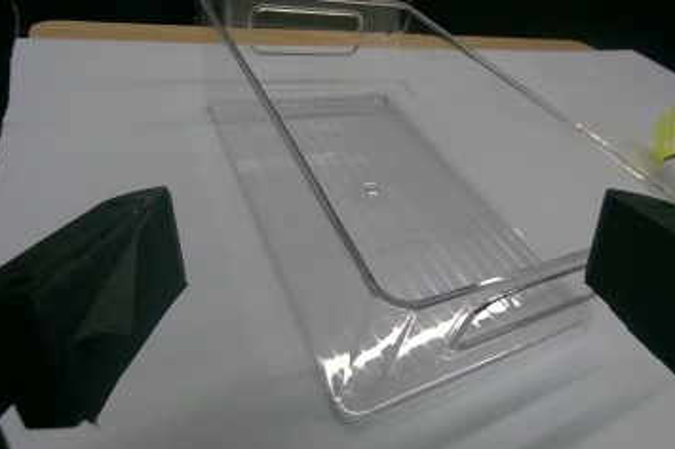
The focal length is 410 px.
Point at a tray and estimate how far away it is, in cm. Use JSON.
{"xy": [388, 145], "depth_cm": 30.6}
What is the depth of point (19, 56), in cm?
30.0
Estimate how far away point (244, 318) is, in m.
0.177
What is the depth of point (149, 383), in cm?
15.0
